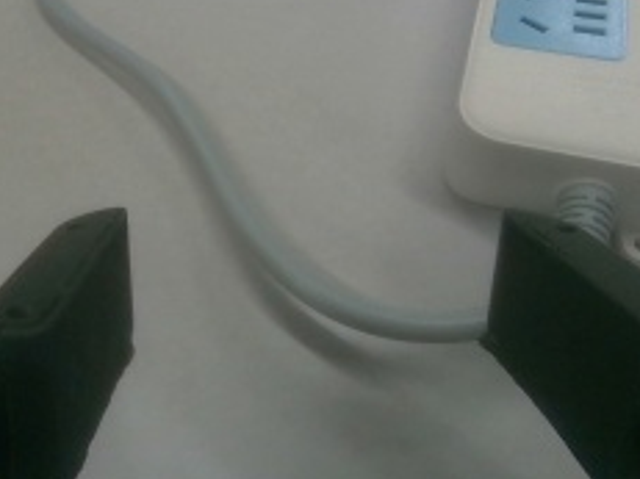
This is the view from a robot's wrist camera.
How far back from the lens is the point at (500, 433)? 14.5 centimetres.
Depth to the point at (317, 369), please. 15.1 centimetres.
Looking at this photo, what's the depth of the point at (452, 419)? 14.6 centimetres.
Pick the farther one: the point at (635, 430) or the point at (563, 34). The point at (563, 34).
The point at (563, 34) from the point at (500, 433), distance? 10.5 centimetres.
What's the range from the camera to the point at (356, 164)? 18.3 centimetres.
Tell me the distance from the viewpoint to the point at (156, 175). 18.1 centimetres.
